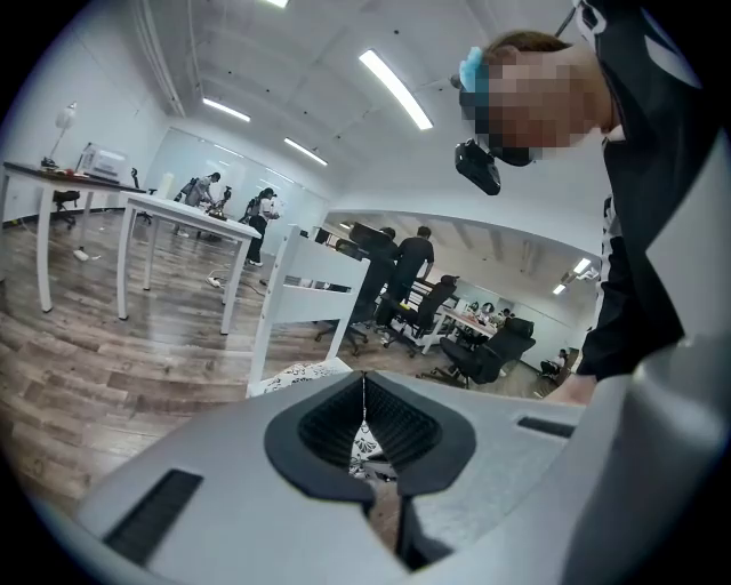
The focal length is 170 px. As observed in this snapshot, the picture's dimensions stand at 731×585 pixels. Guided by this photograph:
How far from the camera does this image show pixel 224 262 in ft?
8.013

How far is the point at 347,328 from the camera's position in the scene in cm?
182.8

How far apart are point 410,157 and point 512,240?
343.9 cm

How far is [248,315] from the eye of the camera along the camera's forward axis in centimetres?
144.1

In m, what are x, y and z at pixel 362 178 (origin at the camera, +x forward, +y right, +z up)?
(4.568, -0.004, 3.260)

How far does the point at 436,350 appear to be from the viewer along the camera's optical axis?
2.693 metres

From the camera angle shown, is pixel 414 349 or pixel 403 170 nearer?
pixel 414 349

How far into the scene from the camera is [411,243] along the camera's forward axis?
244.0 cm

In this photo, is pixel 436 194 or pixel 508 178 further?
pixel 436 194

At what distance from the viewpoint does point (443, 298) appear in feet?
6.894

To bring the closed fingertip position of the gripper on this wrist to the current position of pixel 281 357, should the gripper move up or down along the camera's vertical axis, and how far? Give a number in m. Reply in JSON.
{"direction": "down", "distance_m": 0.459}

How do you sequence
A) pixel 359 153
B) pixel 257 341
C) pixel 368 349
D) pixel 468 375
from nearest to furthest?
1. pixel 257 341
2. pixel 468 375
3. pixel 368 349
4. pixel 359 153

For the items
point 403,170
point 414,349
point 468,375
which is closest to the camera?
point 468,375

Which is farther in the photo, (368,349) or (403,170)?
(403,170)

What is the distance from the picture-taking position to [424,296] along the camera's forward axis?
221.9cm

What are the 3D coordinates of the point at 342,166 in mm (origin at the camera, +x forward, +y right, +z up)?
(4878, -672, 4000)

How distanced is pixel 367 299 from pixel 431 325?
109.8cm

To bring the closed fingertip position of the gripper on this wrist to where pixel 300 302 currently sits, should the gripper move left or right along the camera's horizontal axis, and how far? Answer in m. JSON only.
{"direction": "left", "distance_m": 0.180}

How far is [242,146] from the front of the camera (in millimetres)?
3114

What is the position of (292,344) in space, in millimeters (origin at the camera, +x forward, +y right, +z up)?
(1377, -598, -477)

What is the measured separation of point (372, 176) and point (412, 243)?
3.069 meters

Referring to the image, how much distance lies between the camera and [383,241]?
1.208 m

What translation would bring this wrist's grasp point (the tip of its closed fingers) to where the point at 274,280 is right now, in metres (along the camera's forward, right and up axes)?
(0.264, -0.213, 0.073)

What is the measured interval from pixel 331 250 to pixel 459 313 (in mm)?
2696

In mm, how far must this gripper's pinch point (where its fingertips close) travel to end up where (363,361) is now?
1598

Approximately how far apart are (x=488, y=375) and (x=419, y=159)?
13.554ft

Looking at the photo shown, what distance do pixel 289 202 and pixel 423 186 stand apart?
147.31 inches
